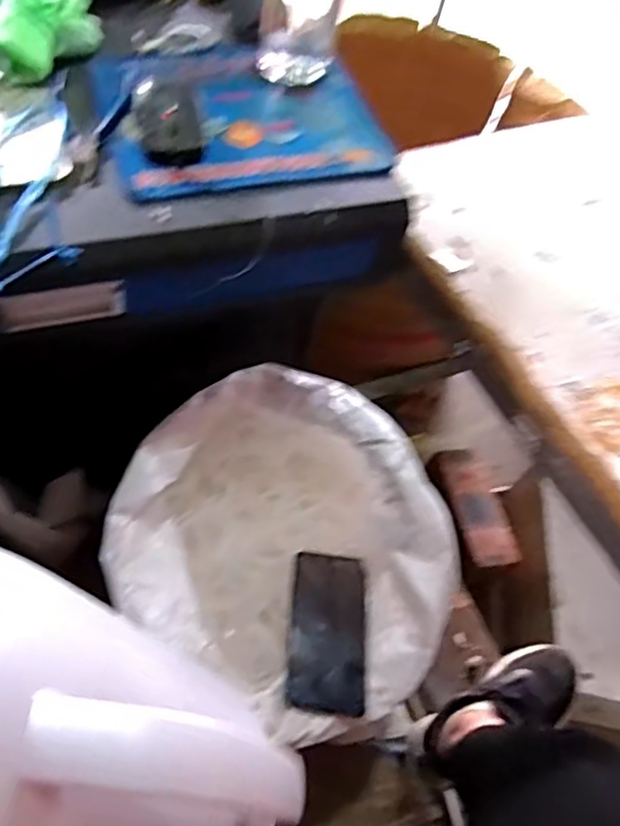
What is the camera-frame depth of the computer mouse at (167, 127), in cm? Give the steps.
Edges: (167, 80), (167, 165)
True size across the view ≈ 7.6 cm
Size in the image = 165 - 80 = 85 px
Focal length ≈ 620 px
Distance = focal length · true size / size in the image = 620 · 7.6 / 85 = 55.4 cm
